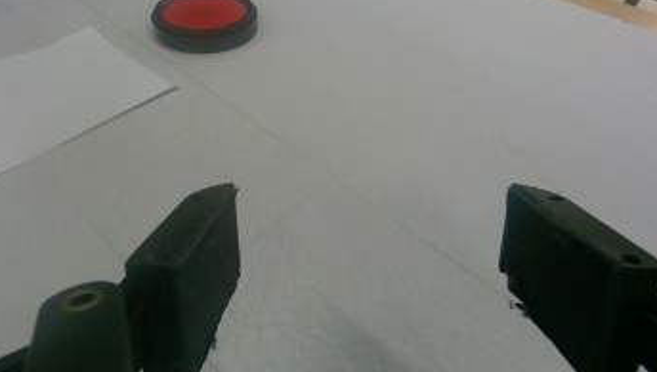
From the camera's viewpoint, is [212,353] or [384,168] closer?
[212,353]

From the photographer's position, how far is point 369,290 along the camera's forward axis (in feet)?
0.52

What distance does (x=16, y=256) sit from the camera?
160 millimetres

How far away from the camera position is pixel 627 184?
0.20m

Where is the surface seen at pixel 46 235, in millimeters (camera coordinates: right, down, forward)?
(-113, 20, 167)

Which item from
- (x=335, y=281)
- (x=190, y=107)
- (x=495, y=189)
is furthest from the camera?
(x=190, y=107)

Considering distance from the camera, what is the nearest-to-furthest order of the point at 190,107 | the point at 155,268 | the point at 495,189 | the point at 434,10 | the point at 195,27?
the point at 155,268
the point at 495,189
the point at 190,107
the point at 195,27
the point at 434,10

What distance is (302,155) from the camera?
20.5cm

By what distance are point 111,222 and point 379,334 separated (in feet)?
0.39

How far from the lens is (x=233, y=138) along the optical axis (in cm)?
21.2

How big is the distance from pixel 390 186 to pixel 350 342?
0.08 meters

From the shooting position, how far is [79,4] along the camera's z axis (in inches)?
11.82

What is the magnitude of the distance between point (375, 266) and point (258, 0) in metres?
0.24

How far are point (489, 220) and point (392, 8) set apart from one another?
20.8cm

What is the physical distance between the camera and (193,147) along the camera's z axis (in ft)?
0.67

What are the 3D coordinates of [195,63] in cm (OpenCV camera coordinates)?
(-8.1, -7.5, 25.6)

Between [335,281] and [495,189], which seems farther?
[495,189]

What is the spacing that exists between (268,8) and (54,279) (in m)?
0.24

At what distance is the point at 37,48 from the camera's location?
0.852 ft

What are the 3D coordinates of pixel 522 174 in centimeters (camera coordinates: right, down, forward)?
(9.6, -0.6, 20.4)

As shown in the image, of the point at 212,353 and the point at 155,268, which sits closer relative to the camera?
the point at 155,268

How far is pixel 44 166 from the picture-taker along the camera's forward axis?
7.57 inches

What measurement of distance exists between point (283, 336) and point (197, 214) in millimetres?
76
